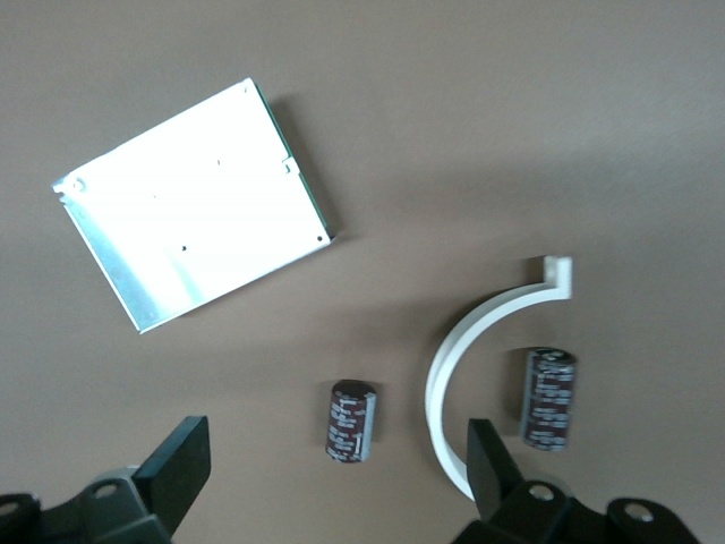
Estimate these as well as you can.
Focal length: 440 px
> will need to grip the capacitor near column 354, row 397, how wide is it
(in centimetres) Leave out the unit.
2.8
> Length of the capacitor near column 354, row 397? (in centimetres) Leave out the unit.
5.2
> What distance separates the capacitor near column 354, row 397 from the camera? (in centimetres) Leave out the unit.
28.1
